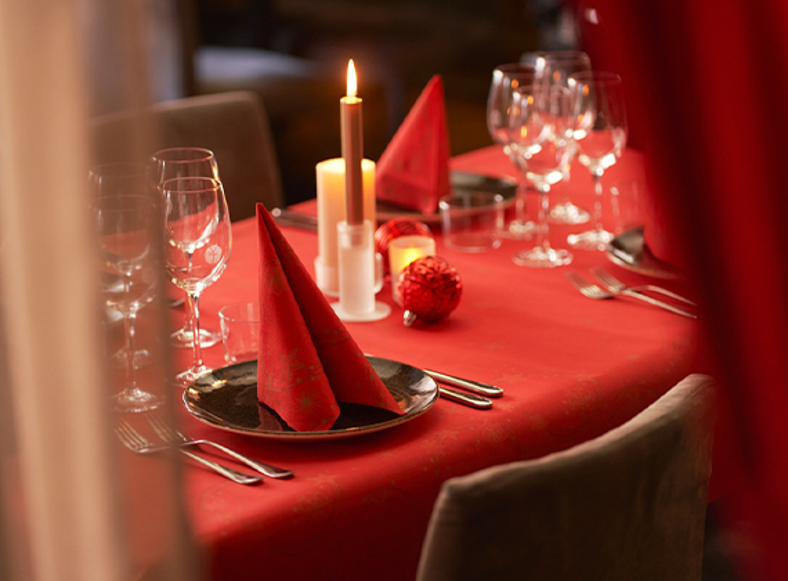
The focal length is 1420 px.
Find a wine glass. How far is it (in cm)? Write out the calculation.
Position in the image: (126, 275)
Endpoints: (123, 195), (134, 411)
Size in the image = √((134 − 123)² + (411 − 195)²) = 216 px
Physical size ≈ 19.5 cm
Depth = focal length × physical size ÷ size in the image = 1420 × 19.5 ÷ 216 = 128.2 cm
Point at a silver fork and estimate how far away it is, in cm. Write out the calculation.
Position in the image: (152, 448)
Endpoints: (115, 430), (257, 482)
Size in the image = √((257 − 115)² + (482 − 430)²) = 151 px
Physical size ≈ 13.6 cm
Depth = focal length × physical size ÷ size in the image = 1420 × 13.6 ÷ 151 = 127.9 cm
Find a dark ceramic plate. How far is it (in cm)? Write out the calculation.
Position in the image: (259, 419)
Endpoints: (184, 403), (436, 397)
Size in the image = √((436 − 184)² + (403 − 397)²) = 252 px
Physical size ≈ 30.1 cm
Depth = focal length × physical size ÷ size in the image = 1420 × 30.1 ÷ 252 = 169.6 cm
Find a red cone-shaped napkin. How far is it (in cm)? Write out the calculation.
Position in the image: (304, 345)
Endpoints: (257, 206), (335, 419)
Size in the image = √((335 − 257)² + (419 − 206)²) = 227 px
Physical size ≈ 26.7 cm
Depth = focal length × physical size ÷ size in the image = 1420 × 26.7 ÷ 227 = 167.0 cm
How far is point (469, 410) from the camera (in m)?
1.746
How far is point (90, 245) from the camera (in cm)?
128.7
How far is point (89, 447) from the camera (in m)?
1.304
